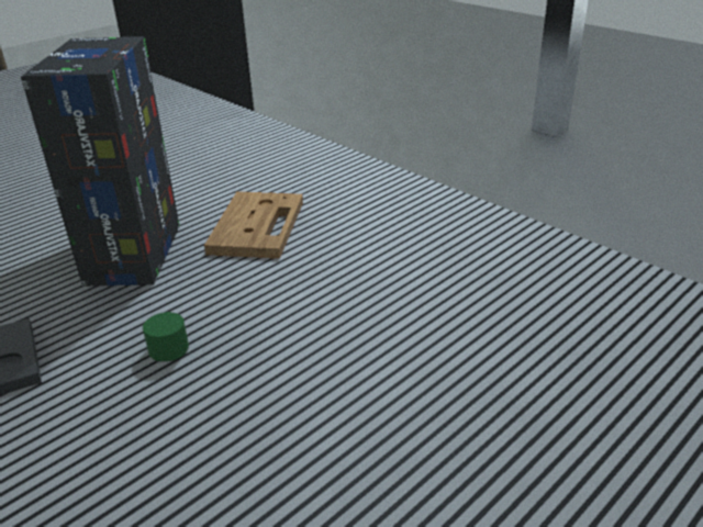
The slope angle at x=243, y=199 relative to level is 0°.
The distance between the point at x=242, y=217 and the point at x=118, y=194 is 17.6 cm.
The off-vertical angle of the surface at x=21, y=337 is 90°.
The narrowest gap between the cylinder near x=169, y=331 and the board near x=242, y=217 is 14.2 cm.
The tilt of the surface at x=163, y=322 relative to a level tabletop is 0°.
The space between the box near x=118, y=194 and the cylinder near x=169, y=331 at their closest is 9.2 cm.
